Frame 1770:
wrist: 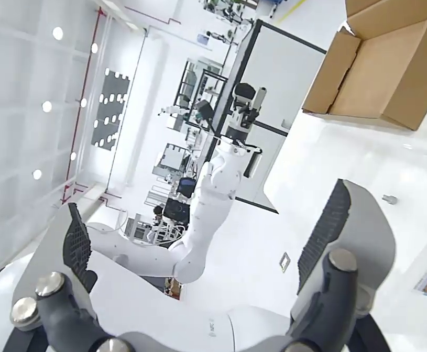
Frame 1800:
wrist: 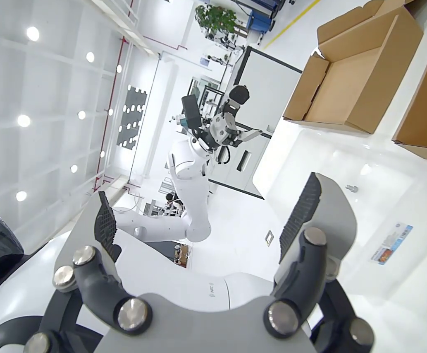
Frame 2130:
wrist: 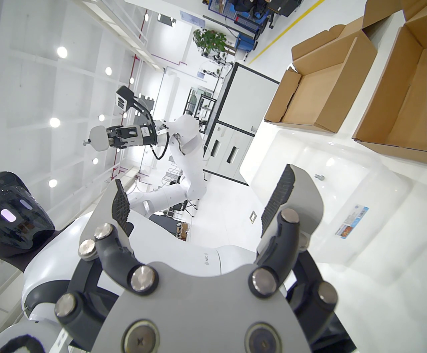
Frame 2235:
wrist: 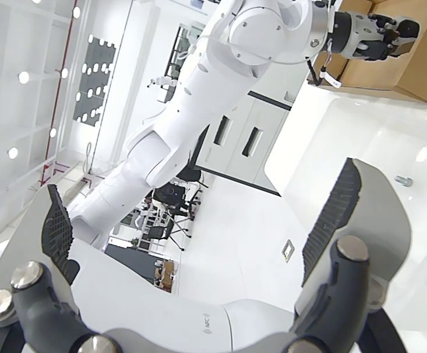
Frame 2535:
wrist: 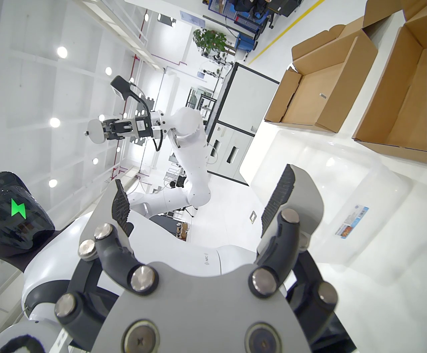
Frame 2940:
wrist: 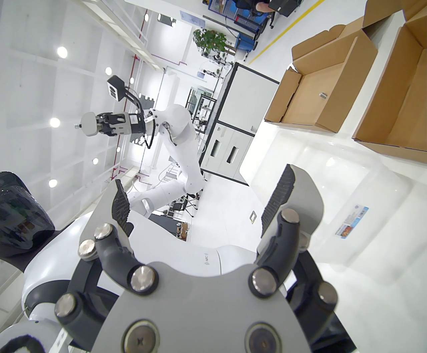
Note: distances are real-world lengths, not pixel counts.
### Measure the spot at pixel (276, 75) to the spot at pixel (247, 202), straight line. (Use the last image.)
About 2.05 m.

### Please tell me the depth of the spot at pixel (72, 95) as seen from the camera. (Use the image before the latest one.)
I'd estimate 3.43 m.

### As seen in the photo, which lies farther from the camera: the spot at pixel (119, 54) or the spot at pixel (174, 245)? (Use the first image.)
The more distant is the spot at pixel (119, 54).

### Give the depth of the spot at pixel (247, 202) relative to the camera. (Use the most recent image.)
Somewhere near 2.27 m.

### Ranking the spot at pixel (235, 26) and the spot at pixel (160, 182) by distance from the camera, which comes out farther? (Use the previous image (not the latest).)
The farther one is the spot at pixel (160, 182).

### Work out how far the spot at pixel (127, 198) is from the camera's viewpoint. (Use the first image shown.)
6.29 m, roughly.

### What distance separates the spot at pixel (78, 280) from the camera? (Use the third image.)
0.06 m or so.

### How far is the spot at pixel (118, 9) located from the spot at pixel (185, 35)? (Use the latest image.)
Around 2.10 m.

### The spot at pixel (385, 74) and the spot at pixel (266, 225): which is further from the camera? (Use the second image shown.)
The spot at pixel (266, 225) is the farther one.

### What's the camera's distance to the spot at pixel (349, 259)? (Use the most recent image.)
The camera is 0.26 m from the spot at pixel (349, 259).

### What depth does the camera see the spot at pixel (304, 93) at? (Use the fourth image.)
0.81 m from the camera.

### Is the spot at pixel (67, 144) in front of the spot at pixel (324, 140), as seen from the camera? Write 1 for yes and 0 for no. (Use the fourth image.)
0

